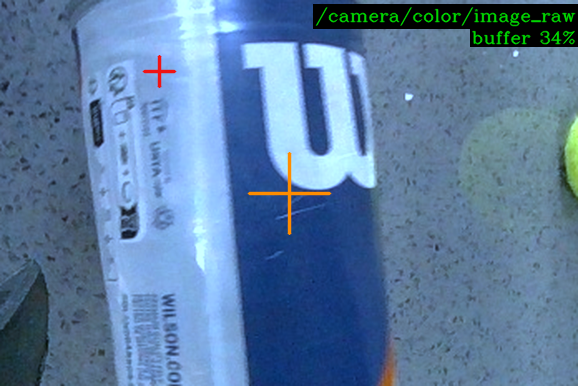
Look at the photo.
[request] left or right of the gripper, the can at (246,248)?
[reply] Left
